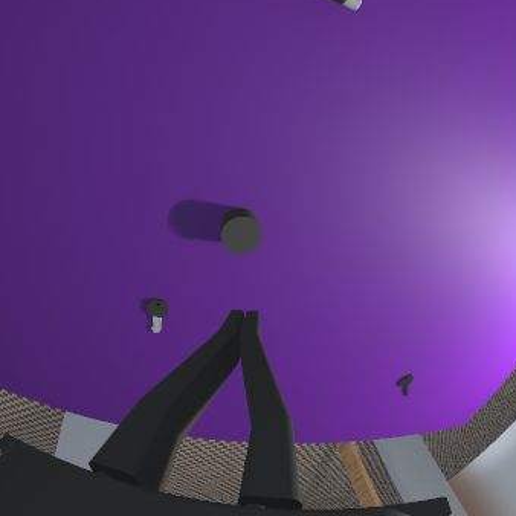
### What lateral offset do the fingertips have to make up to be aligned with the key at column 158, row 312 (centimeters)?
Should be 9.9 cm left.

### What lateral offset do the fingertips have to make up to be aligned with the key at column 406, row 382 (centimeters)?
Should be 17.8 cm right.

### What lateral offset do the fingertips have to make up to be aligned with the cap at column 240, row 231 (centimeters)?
Should be 1.9 cm left.

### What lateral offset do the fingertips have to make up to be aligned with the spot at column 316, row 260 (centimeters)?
Should be 3.9 cm right.

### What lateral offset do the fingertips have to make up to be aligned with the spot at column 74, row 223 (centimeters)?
Should be 15.2 cm left.

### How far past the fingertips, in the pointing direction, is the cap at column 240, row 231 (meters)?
About 0.094 m.

